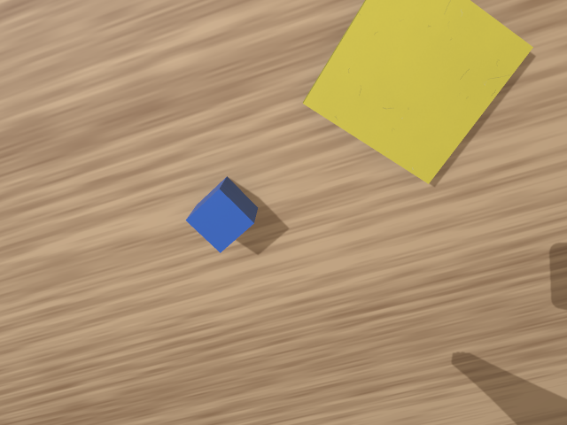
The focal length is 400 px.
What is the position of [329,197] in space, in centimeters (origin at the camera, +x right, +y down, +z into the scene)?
(2.7, -0.9, 23.4)

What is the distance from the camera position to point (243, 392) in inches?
11.15

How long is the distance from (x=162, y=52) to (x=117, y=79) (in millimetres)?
29

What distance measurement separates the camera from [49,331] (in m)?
0.270

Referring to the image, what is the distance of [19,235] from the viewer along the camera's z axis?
24.6 centimetres

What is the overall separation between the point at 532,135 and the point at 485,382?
16.8cm

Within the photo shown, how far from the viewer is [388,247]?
244 mm

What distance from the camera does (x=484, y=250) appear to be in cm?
24.3

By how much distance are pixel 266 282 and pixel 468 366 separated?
0.149 m

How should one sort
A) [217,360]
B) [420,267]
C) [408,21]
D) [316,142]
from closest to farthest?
[408,21], [316,142], [420,267], [217,360]

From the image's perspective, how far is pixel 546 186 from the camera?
0.229 metres

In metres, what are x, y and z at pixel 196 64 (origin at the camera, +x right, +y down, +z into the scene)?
(-0.046, -0.078, 0.211)

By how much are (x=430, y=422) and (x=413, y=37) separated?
25.7 centimetres

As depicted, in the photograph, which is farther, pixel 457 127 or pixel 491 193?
pixel 491 193

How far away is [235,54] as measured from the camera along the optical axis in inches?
8.24

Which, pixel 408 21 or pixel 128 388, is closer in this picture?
pixel 408 21

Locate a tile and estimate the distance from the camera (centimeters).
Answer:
(415, 77), 20.3 centimeters

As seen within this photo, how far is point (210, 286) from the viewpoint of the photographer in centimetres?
25.5

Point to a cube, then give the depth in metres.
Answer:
[223,214], 0.212 metres
